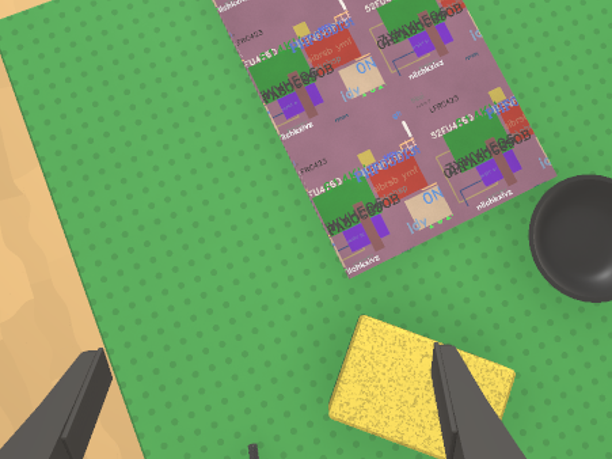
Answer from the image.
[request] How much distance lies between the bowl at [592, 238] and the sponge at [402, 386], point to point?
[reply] approximately 154 millimeters
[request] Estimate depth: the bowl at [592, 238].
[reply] approximately 374 millimeters
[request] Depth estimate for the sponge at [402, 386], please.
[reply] approximately 341 millimeters
